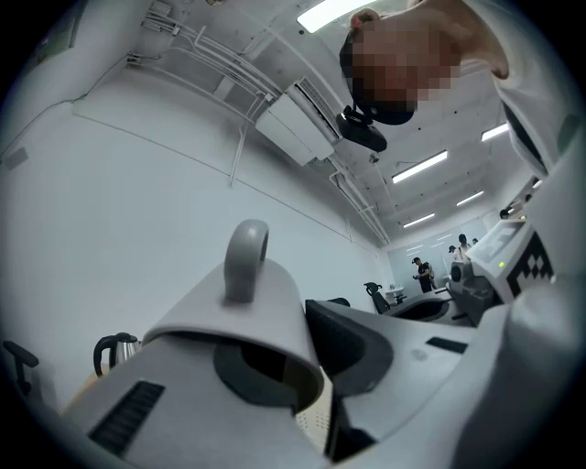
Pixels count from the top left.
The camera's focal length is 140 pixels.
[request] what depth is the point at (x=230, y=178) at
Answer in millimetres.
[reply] 1118
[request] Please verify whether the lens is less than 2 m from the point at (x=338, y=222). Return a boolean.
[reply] False
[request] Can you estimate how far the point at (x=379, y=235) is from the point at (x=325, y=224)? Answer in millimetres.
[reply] 3266
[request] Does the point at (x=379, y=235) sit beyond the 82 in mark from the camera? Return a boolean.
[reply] True
